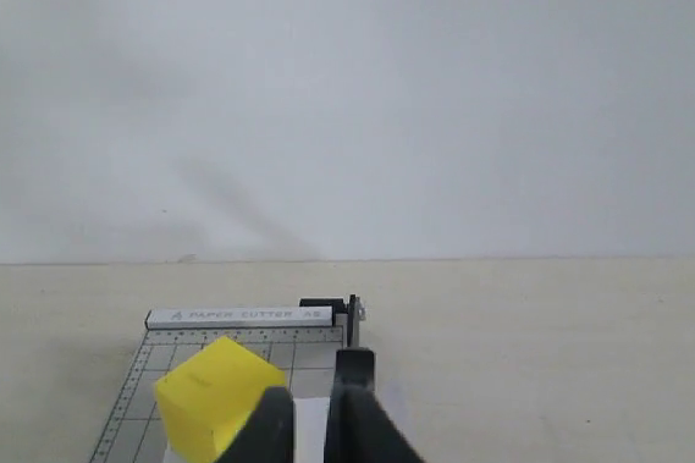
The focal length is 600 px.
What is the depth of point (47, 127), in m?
0.601
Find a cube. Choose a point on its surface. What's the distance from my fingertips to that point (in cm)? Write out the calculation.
Where the fingertips would meet: pixel (318, 431), depth: about 12.1 cm
Cube: pixel (208, 397), depth: about 37.5 cm
Forward = object depth - fingertip depth = 37.5 - 12.1 = 25.4 cm
Right of the fingertips: about -6.8 cm
Down from the fingertips: about 5.1 cm
Total distance = sqrt(forward^2 + right^2 + down^2) = sqrt(25.4^2 + (-6.8)^2 + 5.1^2) = 26.8 cm
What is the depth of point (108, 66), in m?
0.559
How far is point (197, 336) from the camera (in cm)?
51.3
